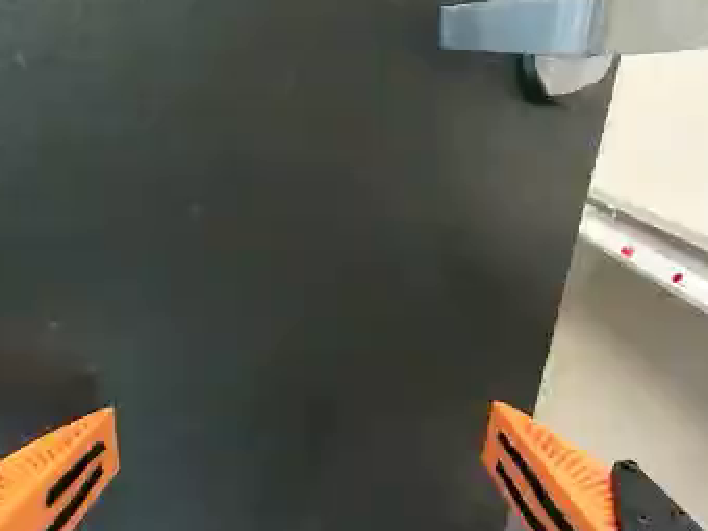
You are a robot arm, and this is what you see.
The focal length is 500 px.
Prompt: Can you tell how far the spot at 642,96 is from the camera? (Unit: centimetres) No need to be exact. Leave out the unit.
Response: 94

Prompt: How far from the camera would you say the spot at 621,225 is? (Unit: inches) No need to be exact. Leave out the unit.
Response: 38

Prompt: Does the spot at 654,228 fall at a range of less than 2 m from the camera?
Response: yep

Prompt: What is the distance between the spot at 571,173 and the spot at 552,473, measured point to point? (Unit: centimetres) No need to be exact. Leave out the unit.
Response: 27

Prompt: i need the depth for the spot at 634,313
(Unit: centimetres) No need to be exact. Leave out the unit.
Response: 111

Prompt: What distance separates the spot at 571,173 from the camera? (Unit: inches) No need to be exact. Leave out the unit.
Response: 14

